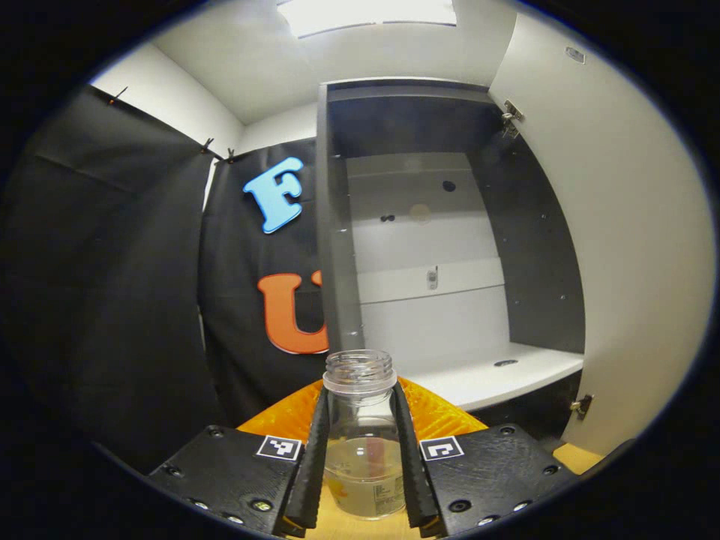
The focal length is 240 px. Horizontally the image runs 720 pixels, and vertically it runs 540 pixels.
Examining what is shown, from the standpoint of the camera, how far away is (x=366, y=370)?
111 mm

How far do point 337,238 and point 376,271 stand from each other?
23.5 centimetres

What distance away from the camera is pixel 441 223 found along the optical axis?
0.53 m

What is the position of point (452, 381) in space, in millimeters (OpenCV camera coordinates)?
(145, 200, 320)

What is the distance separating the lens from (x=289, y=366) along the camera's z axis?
67.5 centimetres

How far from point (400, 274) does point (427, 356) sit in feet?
0.70

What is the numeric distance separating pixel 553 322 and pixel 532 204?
0.23 m

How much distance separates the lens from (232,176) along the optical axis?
0.88 metres

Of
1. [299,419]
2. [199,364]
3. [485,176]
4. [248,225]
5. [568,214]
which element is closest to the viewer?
[299,419]

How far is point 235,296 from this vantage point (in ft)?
2.43

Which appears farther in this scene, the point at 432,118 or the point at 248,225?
the point at 248,225

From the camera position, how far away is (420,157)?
561mm

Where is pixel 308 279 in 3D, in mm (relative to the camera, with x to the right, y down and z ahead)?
(-159, 33, 727)

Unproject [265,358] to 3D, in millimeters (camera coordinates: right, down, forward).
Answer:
(-311, 328, 691)

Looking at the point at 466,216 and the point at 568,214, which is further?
the point at 466,216

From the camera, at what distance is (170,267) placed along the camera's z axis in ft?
2.06

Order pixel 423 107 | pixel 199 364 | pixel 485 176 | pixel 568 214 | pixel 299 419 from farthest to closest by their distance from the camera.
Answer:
pixel 199 364 > pixel 485 176 > pixel 423 107 > pixel 568 214 > pixel 299 419

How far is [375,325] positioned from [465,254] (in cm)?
27.1

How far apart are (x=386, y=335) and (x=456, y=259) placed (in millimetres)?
246

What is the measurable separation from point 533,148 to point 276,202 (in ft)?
2.68

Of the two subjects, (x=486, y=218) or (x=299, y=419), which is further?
(x=486, y=218)

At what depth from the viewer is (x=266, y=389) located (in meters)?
0.68

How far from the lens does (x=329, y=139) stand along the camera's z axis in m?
0.33
